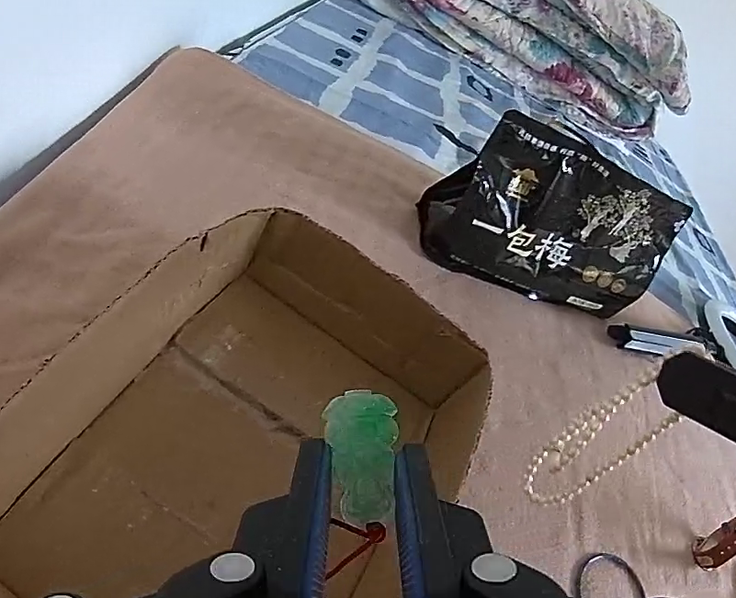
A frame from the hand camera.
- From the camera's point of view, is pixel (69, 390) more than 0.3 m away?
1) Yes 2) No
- 2)
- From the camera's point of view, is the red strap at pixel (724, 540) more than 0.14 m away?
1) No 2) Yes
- 2)
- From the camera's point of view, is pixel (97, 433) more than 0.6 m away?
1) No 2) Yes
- 1)
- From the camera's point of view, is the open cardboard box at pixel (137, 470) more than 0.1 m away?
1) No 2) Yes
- 2)
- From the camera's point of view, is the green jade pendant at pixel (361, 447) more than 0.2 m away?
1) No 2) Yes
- 1)
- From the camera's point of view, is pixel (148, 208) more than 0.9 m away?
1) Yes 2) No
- 2)
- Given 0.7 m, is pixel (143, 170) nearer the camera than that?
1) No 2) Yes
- 2)
